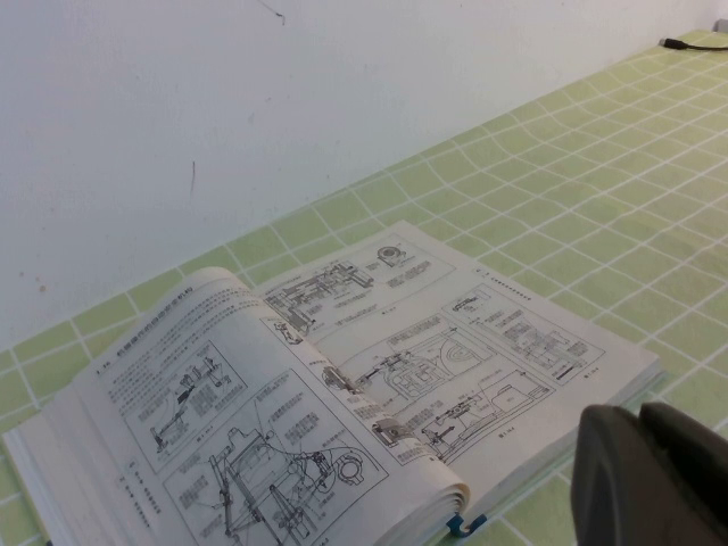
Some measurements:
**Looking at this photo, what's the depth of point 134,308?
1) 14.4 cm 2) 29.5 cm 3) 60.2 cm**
3

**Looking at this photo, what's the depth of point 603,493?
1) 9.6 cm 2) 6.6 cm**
1

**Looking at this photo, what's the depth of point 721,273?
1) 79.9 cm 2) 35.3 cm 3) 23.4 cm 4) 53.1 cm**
4

